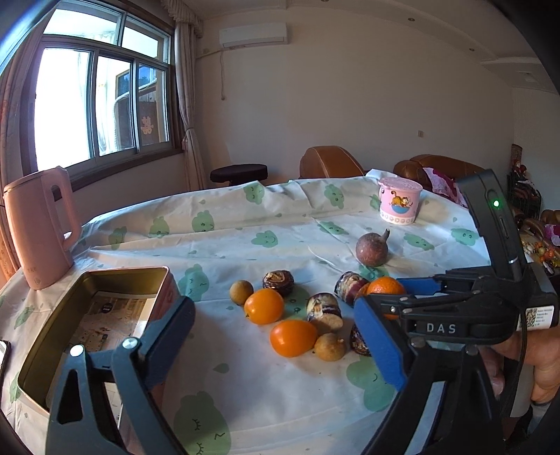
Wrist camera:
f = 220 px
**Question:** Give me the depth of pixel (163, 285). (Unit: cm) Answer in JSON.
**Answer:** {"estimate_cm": 18.9}

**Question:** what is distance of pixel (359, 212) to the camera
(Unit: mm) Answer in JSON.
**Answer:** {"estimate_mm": 451}

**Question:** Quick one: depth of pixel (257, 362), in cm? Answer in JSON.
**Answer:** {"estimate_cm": 16.3}

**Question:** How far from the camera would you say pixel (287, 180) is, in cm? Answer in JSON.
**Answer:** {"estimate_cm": 249.3}

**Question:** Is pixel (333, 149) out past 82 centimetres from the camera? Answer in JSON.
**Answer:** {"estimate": true}

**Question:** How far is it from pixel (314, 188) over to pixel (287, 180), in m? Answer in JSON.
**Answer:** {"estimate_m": 2.117}

